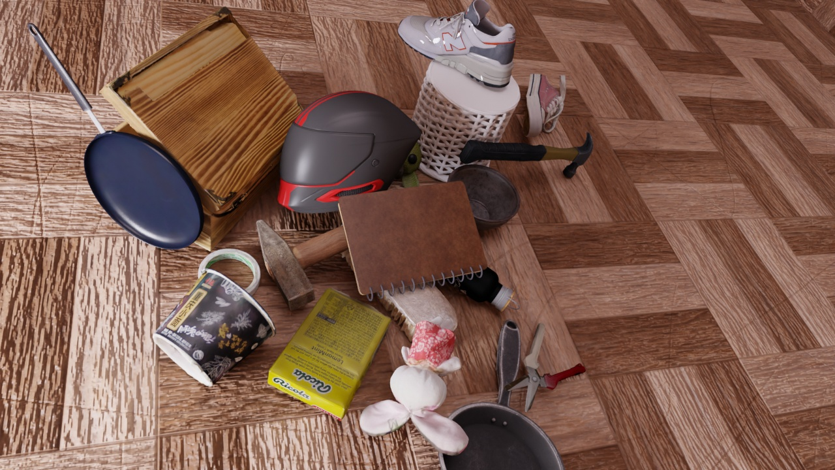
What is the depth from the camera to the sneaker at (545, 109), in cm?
138.2
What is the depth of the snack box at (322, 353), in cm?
89.3
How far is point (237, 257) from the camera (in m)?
0.930
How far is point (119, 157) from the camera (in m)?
0.838
